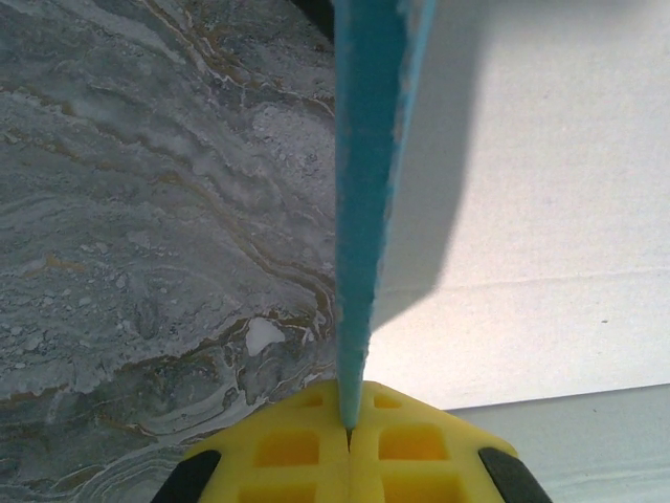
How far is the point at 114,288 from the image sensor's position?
178mm

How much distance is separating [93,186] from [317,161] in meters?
0.123

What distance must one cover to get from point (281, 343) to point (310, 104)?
147 millimetres

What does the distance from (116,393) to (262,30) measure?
213 mm

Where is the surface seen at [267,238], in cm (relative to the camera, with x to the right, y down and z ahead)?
(-4.0, -0.7, 22.5)

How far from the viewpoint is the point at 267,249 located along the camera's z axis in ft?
0.734

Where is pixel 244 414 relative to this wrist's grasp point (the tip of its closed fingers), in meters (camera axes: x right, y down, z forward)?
(-0.048, 0.045, 0.108)

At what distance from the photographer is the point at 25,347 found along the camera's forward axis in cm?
15.7

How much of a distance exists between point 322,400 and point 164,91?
0.616ft

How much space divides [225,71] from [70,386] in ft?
0.568

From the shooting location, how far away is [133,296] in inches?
7.16

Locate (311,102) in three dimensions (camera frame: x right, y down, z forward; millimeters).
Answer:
(-18, -95, 259)

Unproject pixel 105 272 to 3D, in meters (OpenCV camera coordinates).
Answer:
(-0.102, 0.009, 0.177)

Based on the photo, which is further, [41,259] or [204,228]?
[204,228]

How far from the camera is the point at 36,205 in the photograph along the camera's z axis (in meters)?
0.167

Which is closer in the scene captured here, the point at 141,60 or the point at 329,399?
the point at 329,399

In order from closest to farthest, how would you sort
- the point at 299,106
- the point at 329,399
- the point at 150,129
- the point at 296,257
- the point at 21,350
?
the point at 329,399 < the point at 21,350 < the point at 150,129 < the point at 296,257 < the point at 299,106

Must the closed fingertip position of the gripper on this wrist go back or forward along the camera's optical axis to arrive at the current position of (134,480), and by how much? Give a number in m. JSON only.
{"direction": "forward", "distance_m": 0.077}

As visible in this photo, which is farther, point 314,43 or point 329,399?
point 314,43

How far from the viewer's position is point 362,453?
6.2 centimetres

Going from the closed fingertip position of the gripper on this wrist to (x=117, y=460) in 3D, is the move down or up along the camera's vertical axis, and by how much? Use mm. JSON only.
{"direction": "down", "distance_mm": 51}

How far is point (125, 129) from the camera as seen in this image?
192mm

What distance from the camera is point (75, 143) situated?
179 millimetres

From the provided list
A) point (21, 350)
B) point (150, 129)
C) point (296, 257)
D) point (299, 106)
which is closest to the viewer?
point (21, 350)

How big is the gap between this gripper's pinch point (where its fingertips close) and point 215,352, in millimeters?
123

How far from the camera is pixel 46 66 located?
0.178 meters
